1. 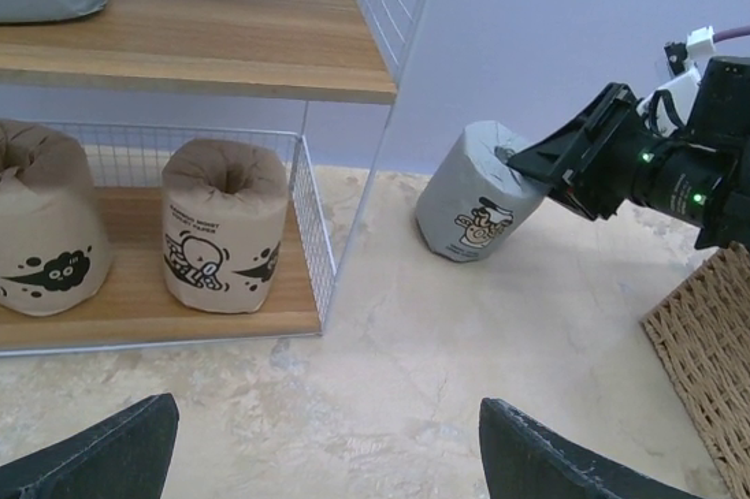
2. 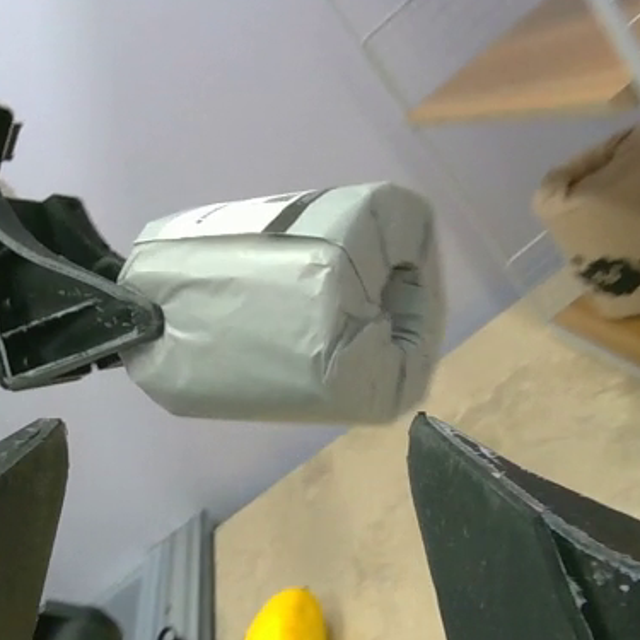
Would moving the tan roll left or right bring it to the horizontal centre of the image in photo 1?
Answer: right
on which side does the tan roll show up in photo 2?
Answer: right
